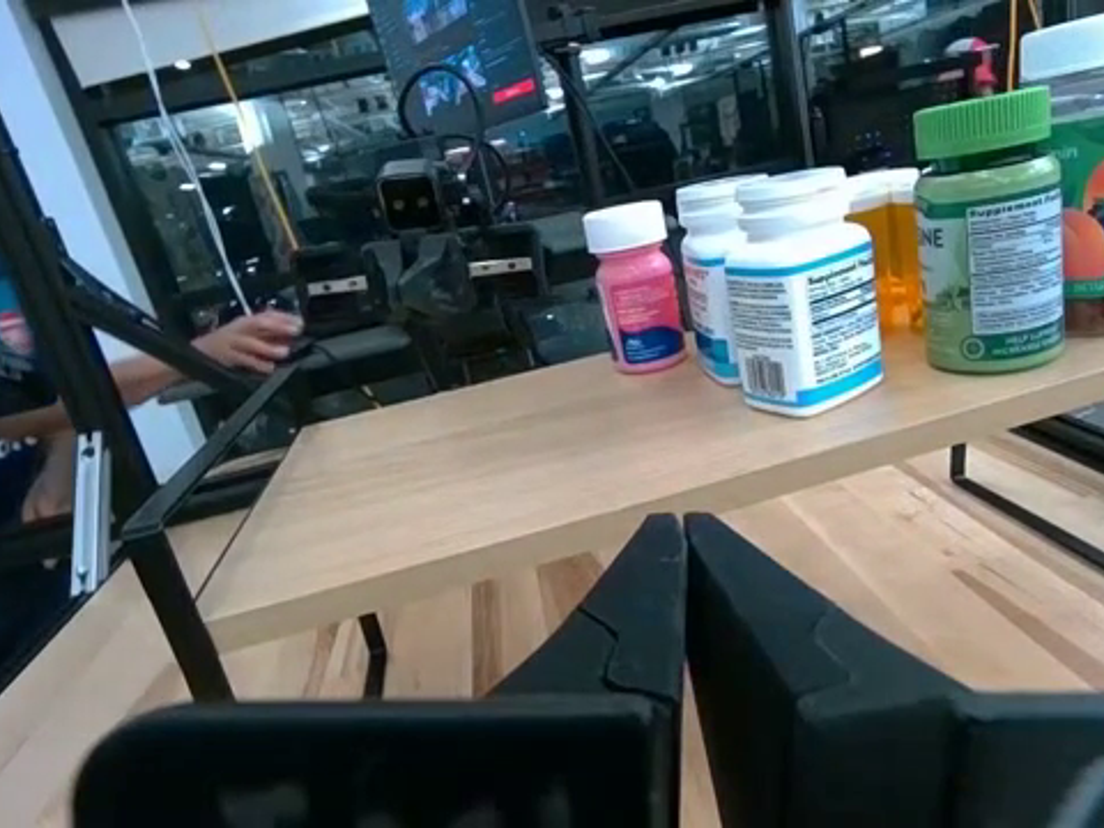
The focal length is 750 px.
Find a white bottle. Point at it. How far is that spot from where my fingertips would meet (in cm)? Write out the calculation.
Where the fingertips would meet: at (693, 542), depth ≈ 10.9 cm
White bottle: at (801, 267), depth ≈ 25.6 cm
Forward = object depth - fingertip depth = 25.6 - 10.9 = 14.7 cm
Right of the fingertips ≈ 5.1 cm
Down from the fingertips ≈ -6.9 cm
Straight-line distance = √(forward² + right² + down²) = √(14.7² + 5.1² + (-6.9)²) = 17.0 cm
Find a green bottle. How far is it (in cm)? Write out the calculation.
Pixel: (990, 240)
Edge pixels: (984, 99), (996, 371)
Apparent span = √((996 - 984)² + (371 - 99)²) = 272 px
True span ≈ 9.4 cm
Distance = focal length × true span / apparent span = 750 × 9.4 / 272 = 25.9 cm
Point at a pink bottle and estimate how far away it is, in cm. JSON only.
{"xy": [633, 277], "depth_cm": 35.6}
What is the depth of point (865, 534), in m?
0.462
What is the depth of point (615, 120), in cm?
351.4
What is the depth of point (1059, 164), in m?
0.261
